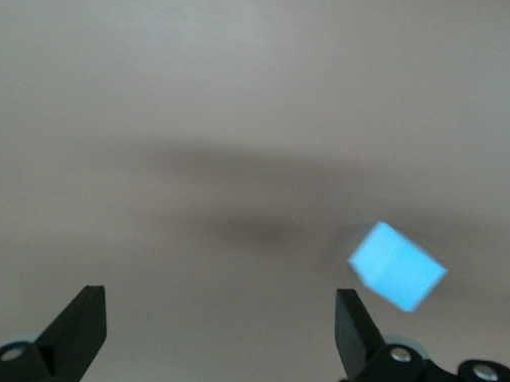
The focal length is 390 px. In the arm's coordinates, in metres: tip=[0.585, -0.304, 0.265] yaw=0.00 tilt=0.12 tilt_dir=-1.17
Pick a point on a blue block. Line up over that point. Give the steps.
Blue block: pixel (389, 263)
Where the gripper would land: (225, 157)
Error right in the image ≈ 0.159 m
Error up in the image ≈ -0.098 m
Image right, in the arm's axes = (cos(yaw), sin(yaw)) = (cos(0.00), sin(0.00)) = (1.000, 0.000)
Image up, in the arm's axes = (-sin(yaw), cos(yaw)) = (0.000, 1.000)
Move = error right × image right + error up × image up = 0.159 × (1.000, 0.000) + (-0.098) × (0.000, 1.000) = (0.159, -0.098) m
New position = tip + move = (0.585, -0.304) + (0.159, -0.098) = (0.744, -0.402) m
Distance to move = √(0.159² + (-0.098)²) = 0.187 m
Lined up before the move (within 0.02 m)? 0.187 ≥ 0.02, so no
